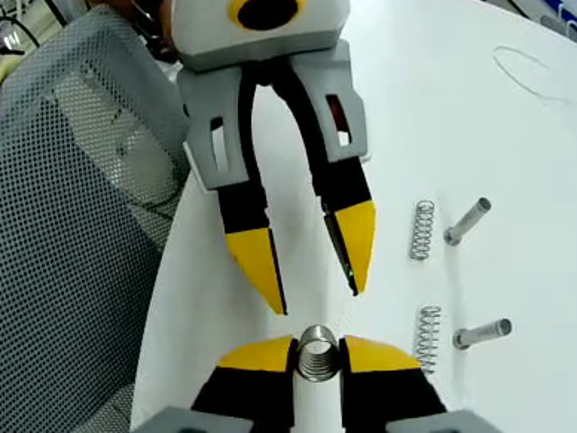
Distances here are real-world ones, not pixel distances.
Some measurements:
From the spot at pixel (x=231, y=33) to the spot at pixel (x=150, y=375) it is 22.2 centimetres.
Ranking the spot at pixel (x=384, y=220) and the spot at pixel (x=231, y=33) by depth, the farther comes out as the spot at pixel (x=384, y=220).
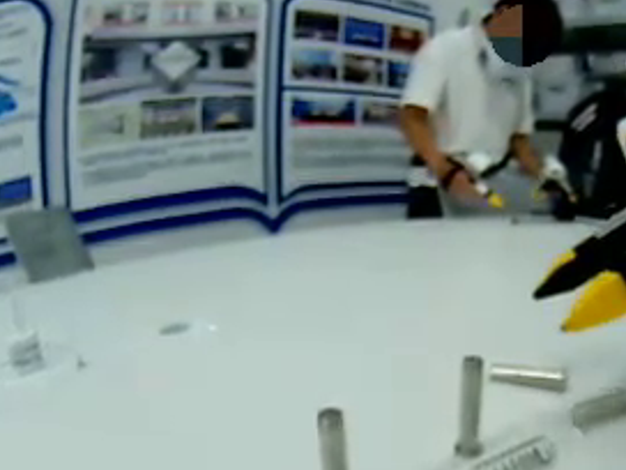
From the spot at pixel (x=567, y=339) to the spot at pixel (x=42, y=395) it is 49.5 centimetres.
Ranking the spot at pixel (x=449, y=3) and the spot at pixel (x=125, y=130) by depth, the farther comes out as the spot at pixel (x=449, y=3).
